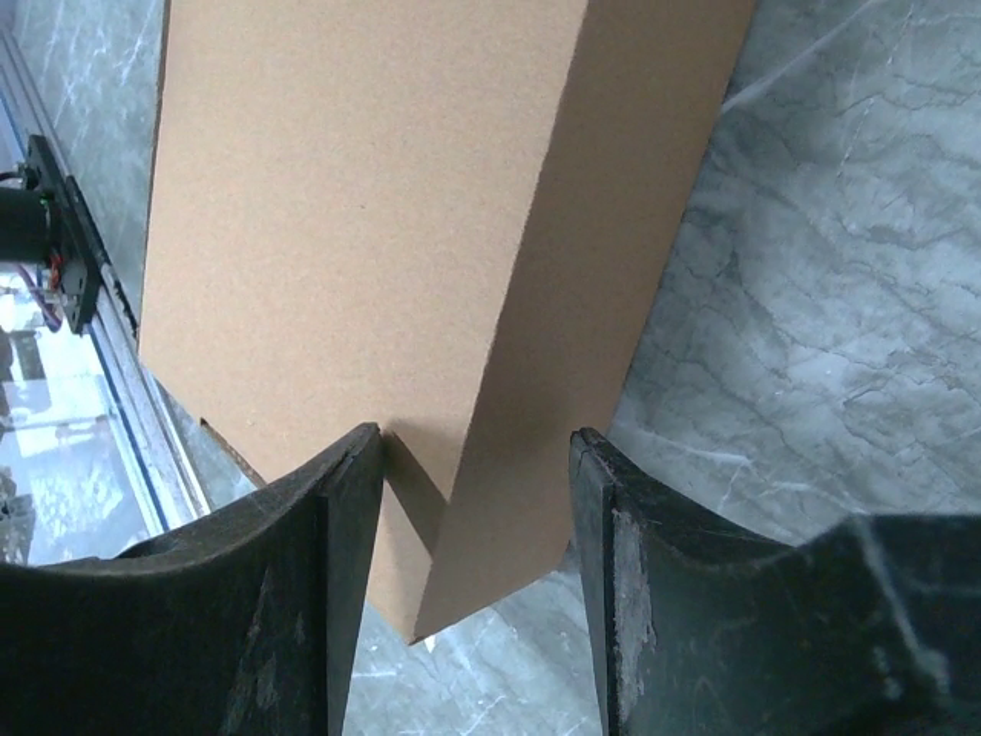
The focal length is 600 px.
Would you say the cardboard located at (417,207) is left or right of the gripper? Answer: Left.
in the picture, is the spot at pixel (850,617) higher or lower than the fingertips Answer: Lower.
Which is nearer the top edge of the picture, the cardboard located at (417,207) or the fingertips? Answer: The cardboard located at (417,207).
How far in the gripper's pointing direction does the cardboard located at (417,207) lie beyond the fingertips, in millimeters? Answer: 30 mm.
